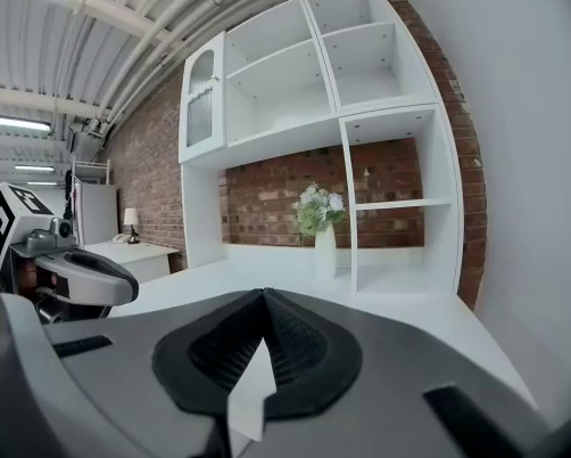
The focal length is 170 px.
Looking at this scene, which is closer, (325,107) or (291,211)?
(325,107)

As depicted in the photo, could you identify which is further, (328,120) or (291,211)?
(291,211)

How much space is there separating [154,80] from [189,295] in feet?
7.670

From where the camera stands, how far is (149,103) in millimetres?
1308

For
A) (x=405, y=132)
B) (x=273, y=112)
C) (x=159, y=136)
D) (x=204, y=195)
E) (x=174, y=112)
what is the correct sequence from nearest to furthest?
1. (x=405, y=132)
2. (x=273, y=112)
3. (x=204, y=195)
4. (x=174, y=112)
5. (x=159, y=136)

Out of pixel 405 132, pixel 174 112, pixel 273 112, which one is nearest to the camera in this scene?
pixel 405 132

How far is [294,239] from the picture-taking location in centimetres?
87.0

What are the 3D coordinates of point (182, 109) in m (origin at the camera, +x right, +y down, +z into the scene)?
(-0.508, -0.590, 0.637)

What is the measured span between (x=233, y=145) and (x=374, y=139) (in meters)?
0.533

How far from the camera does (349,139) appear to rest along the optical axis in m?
0.553

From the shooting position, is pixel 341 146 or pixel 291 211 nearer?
pixel 341 146

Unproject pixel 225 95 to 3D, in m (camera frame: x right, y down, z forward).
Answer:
(-0.235, -0.548, 0.549)

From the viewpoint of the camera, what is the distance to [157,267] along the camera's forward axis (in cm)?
107.3

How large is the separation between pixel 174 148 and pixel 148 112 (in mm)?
924

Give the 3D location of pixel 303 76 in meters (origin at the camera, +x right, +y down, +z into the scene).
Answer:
(0.098, -0.658, 0.584)

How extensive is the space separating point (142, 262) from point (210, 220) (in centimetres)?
66.6

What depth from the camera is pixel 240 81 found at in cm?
56.6

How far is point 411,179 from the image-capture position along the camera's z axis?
0.630m

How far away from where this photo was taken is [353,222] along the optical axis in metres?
0.457

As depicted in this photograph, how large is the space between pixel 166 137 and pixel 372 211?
1.717 m

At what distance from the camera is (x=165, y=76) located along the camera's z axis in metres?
1.161

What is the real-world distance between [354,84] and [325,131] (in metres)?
0.340

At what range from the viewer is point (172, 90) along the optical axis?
3.692 feet
